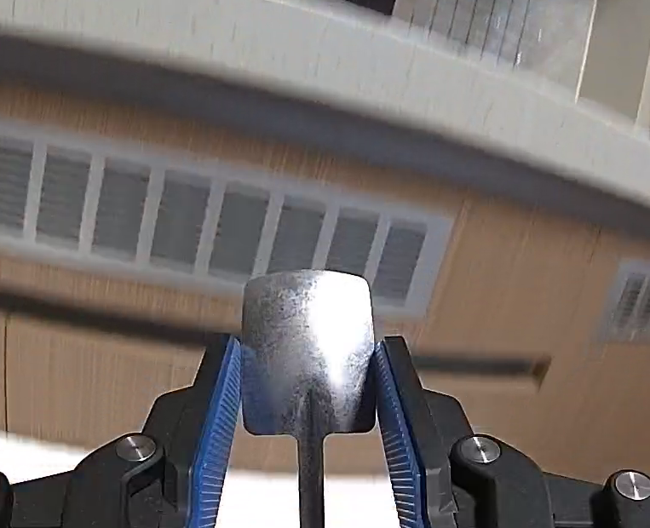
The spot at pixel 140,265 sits 12 in from the camera.
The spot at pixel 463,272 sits 15 in from the camera.
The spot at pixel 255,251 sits 13 in from the camera.
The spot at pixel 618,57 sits 35 in from the camera.
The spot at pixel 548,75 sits 38 in from the camera.
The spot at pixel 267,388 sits 5 in from the camera.
